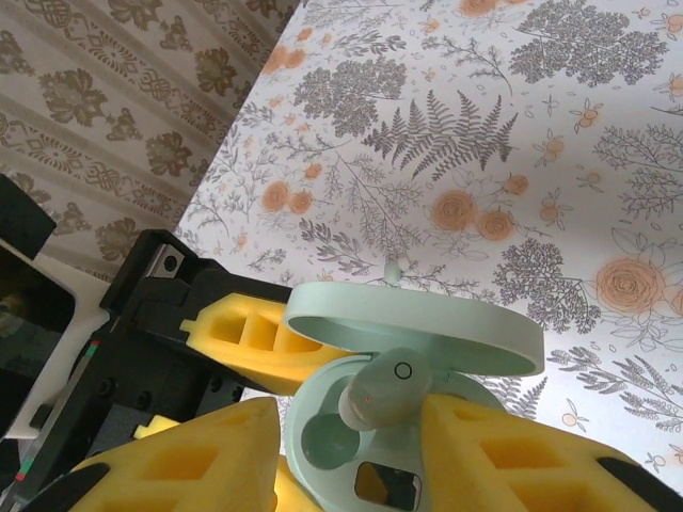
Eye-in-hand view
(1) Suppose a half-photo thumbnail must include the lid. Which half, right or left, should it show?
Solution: Right.
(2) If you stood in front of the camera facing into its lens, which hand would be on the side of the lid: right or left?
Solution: Left.
